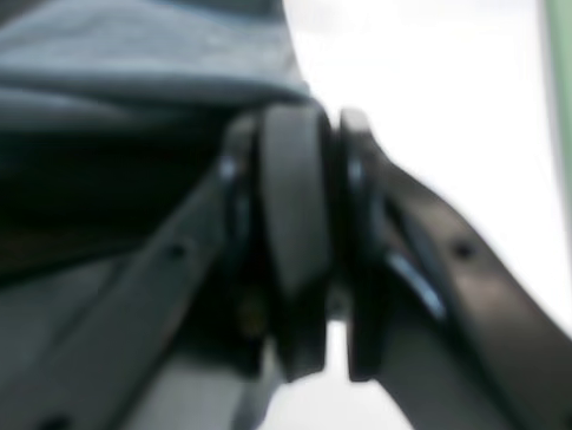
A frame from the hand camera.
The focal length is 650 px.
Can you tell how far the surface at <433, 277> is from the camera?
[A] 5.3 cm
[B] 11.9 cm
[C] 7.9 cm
[C] 7.9 cm
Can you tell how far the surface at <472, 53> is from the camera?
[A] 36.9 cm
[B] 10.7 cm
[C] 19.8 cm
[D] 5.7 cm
[A] 36.9 cm
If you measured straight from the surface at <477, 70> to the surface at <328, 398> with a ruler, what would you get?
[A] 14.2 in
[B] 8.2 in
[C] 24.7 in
[B] 8.2 in
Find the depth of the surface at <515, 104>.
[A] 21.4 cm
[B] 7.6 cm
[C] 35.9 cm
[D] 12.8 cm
[C] 35.9 cm
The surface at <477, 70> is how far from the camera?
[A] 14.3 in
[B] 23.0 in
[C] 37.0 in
[A] 14.3 in
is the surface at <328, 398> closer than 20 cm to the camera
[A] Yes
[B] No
[B] No
